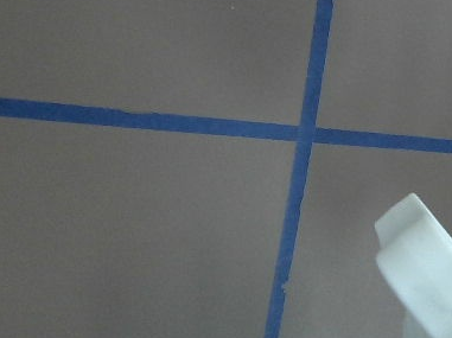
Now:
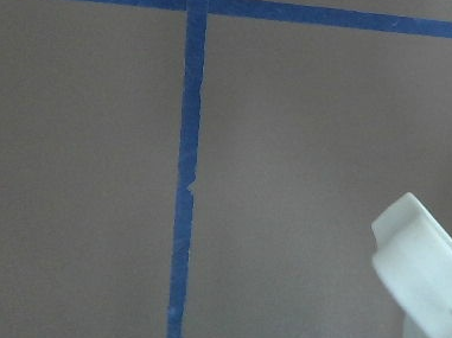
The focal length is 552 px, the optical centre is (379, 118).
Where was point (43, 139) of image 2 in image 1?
[170, 247]
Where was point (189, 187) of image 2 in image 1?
[282, 287]
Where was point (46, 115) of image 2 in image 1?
[175, 227]
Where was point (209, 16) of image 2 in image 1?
[314, 144]
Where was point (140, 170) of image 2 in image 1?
[245, 272]
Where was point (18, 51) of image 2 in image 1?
[159, 176]
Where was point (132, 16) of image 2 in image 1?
[253, 146]
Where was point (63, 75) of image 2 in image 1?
[192, 194]
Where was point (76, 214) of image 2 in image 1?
[188, 309]
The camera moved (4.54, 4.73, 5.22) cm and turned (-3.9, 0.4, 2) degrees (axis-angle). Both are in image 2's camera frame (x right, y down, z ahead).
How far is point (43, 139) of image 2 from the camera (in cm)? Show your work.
Match in image 1: (170, 247)
Lens distortion: small
Corrected for the turn = (170, 247) rotated by (3.9, -0.4, -2) degrees = (172, 215)
Disparity in x = 172 - 43 = 129 px
Pixels from centre = 172 - 379 = -207 px
Depth = (focal length * move right - pixels from centre * move ahead) / disparity = (552 * 4.54 - (-207) * 5.22) / 129 = (2506.08 - (-1080.54)) / 129 = 3586.62 / 129 = 27.8 cm
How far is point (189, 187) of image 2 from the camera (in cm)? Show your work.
Match in image 1: (282, 287)
Lens distortion: small
Corrected for the turn = (282, 287) rotated by (3.9, -0.4, -2) degrees = (285, 250)
Disparity in x = 285 - 189 = 96 px
Pixels from centre = 285 - 379 = -94 px
Depth = (focal length * move right - pixels from centre * move ahead) / disparity = (552 * 4.54 - (-94) * 5.22) / 96 = (2506.08 - (-490.68)) / 96 = 2996.76 / 96 = 31.2 cm
